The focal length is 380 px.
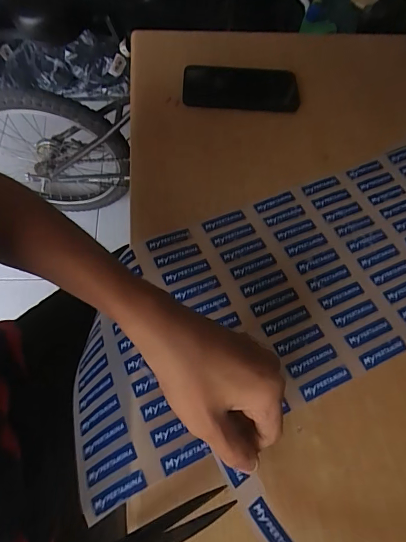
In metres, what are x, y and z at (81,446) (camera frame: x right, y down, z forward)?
(-0.105, 0.152, 0.326)

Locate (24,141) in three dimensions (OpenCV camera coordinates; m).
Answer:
(-0.490, -0.353, 1.003)

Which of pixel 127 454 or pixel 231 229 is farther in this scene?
pixel 231 229

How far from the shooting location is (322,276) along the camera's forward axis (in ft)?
1.286

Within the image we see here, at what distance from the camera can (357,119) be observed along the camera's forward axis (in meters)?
0.534

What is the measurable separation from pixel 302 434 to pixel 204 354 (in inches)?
5.57

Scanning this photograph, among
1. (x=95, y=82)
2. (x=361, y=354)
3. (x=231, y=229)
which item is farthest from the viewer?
(x=95, y=82)

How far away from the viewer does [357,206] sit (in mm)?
441

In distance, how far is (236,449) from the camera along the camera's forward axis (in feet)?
0.794

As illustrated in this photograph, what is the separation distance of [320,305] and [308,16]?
1139 millimetres

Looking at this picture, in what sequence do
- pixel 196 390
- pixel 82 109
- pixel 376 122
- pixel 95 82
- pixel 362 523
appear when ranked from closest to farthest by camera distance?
pixel 196 390
pixel 362 523
pixel 376 122
pixel 82 109
pixel 95 82

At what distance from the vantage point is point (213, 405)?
23.3 centimetres

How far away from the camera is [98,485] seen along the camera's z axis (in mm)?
299

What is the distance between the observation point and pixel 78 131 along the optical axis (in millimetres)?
990

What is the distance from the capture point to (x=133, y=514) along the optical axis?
0.281m

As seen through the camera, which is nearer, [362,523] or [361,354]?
[362,523]

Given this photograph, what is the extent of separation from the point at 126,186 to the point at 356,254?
2.781 feet

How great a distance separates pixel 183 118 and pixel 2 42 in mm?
1439

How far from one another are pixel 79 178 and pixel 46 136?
0.143m

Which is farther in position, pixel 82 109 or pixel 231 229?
pixel 82 109

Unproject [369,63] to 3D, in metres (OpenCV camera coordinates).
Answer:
(0.239, -0.300, 0.556)

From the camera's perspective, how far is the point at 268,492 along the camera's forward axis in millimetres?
294

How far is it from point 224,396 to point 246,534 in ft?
0.410
